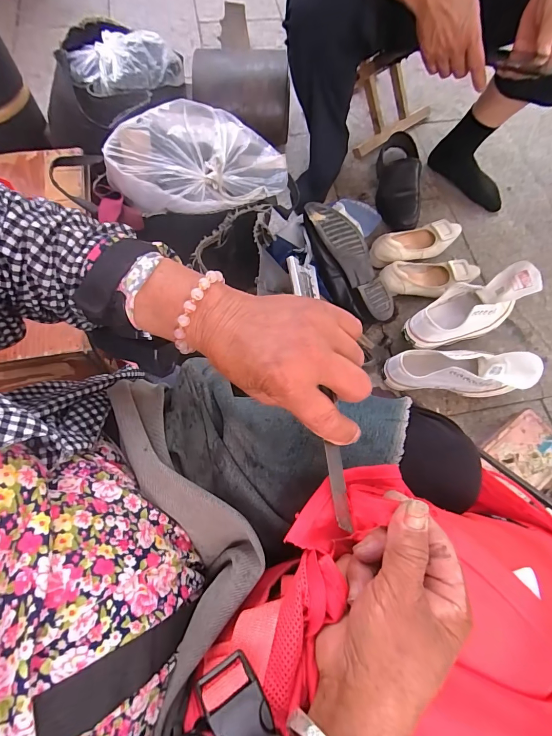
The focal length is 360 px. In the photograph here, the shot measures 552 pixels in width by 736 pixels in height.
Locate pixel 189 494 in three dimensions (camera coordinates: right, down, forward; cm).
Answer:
(-6.1, 8.9, 25.2)

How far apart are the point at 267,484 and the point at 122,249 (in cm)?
20.6

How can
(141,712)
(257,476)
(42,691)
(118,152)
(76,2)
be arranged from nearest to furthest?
(42,691)
(141,712)
(257,476)
(118,152)
(76,2)

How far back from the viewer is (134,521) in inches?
9.39

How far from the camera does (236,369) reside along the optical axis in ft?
0.75

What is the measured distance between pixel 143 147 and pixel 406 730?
737mm

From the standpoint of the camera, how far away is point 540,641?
24.7 centimetres

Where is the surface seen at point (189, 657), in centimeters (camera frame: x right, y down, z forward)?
(-5.5, 18.5, 22.9)

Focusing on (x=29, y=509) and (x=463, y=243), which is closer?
(x=29, y=509)

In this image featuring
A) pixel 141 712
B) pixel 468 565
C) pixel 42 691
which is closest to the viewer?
pixel 42 691

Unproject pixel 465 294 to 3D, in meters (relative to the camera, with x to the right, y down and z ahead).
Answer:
(0.407, -0.158, 0.769)

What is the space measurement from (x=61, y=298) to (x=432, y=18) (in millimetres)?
615

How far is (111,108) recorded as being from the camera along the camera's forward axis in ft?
2.12

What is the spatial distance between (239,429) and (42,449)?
0.447ft

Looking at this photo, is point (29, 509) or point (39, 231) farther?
point (39, 231)

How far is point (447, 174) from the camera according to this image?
96.0 cm

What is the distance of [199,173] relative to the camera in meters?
0.60

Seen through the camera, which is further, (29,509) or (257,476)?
(257,476)

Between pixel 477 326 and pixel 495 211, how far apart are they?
1.318ft

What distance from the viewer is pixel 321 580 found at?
219 millimetres

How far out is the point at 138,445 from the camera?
26.8 cm

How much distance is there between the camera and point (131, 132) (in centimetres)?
58.9

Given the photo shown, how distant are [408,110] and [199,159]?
715 mm
